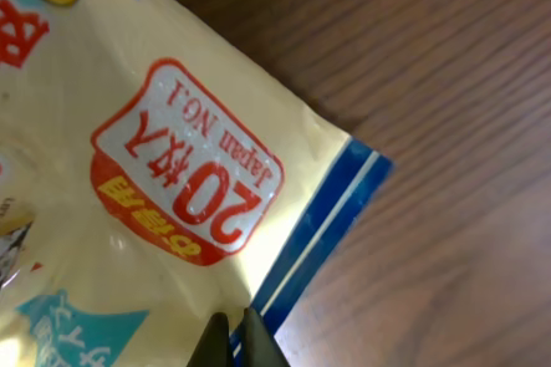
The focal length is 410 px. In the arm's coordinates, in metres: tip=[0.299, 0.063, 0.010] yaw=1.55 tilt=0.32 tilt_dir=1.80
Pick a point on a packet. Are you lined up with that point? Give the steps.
Packet: pixel (95, 188)
Where the gripper would land: (202, 297)
Offset right in the picture ≈ -0.026 m
Offset up in the picture ≈ 0.031 m
Picture right, in the arm's axes = (cos(yaw), sin(yaw)) = (cos(1.55), sin(1.55)) = (0.021, 1.000)
Picture up, in the arm's axes = (-sin(yaw), cos(yaw)) = (-1.000, 0.021)
Move = offset right * picture right + offset up * picture up = -0.026 * (0.021, 1.000) + 0.031 * (-1.000, 0.021) = (-0.032, -0.025) m
Target = tip + move = (0.299, 0.063) + (-0.032, -0.025) = (0.267, 0.038) m
Length of the move = sqrt((-0.032)^2 + (-0.025)^2) = 0.041 m
Lined up (within 0.02 m)? 0.041 >= 0.02, so no
